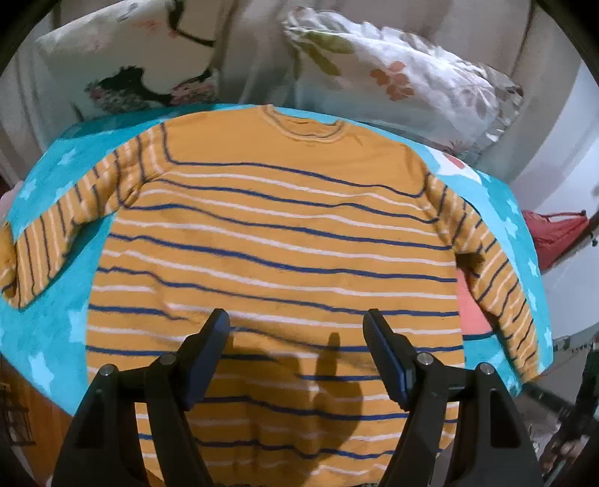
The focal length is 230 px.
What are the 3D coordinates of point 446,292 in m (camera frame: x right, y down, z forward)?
(0.165, 0.045, 0.214)

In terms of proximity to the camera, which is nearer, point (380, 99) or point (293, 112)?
point (380, 99)

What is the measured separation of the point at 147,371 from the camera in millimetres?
61

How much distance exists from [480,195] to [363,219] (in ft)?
1.055

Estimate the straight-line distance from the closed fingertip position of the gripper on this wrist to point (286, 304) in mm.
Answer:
63

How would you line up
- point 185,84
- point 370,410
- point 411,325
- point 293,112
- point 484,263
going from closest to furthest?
point 370,410 < point 411,325 < point 484,263 < point 185,84 < point 293,112

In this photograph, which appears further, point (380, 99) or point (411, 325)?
point (380, 99)

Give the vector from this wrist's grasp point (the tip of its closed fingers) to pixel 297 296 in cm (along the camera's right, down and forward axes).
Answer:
(0.0, 0.4, 6.6)

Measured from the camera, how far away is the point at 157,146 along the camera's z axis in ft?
0.842

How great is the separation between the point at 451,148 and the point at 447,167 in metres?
0.047

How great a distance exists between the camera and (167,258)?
197 millimetres

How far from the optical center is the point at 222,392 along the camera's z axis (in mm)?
147

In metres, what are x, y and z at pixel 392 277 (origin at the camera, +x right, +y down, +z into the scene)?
(0.093, 0.026, 0.213)

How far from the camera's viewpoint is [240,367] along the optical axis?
0.160m

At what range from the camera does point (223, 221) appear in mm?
219

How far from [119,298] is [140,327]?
0.132 feet

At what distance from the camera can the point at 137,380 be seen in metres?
0.061

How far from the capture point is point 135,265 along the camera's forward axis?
189 mm

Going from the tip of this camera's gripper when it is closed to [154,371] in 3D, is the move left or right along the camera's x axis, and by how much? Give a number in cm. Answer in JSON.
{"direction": "left", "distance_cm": 5.0}

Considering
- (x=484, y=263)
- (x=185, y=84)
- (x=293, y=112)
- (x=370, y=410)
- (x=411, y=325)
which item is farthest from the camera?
(x=293, y=112)

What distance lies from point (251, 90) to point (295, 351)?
430 millimetres

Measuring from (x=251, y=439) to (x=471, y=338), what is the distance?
271 mm

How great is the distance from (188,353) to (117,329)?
0.149 metres

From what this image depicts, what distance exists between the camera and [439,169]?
1.169ft

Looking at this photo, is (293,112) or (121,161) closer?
(121,161)

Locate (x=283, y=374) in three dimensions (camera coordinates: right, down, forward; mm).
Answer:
(-11, 97, 163)

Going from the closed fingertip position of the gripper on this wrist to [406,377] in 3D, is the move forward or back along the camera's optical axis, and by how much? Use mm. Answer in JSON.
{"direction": "back", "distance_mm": 65}
